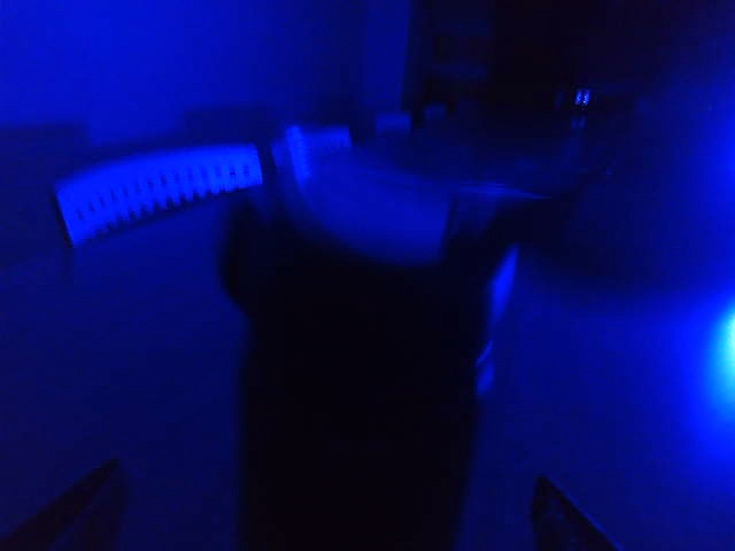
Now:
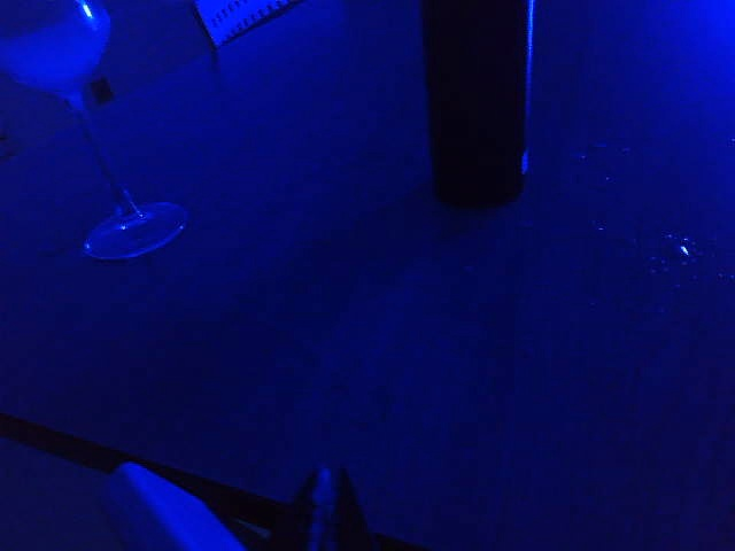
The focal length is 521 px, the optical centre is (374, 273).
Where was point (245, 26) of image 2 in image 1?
[126, 223]
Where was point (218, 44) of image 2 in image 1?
[77, 241]
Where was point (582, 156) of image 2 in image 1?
out of view
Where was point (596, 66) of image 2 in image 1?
[520, 416]
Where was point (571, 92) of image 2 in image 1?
[490, 468]
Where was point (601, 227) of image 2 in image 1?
out of view
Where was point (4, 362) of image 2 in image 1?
out of view
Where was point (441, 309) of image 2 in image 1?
out of view
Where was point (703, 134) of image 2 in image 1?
out of view
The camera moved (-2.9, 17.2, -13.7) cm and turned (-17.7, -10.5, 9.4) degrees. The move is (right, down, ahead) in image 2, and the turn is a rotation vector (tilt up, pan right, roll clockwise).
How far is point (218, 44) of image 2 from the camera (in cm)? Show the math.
Same point in image 1: (77, 241)
Lens distortion: small
Corrected for the turn = (77, 241) rotated by (17.7, 10.5, -9.4) degrees = (167, 123)
Shift in y = 123 - 44 = 79 px
Pixels from centre = 123 - 273 = -150 px
Depth = (focal length × move down - pixels from centre × move ahead) / shift = (521 × 17.2 - (-150) × (-13.7)) / 79 = (8961.2 - 2055) / 79 = 6906.2 / 79 = 87.4 cm
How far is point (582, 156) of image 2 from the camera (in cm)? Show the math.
Same point in image 1: out of view, so can't triangulate
Depth by eye ≈ 39.3 cm
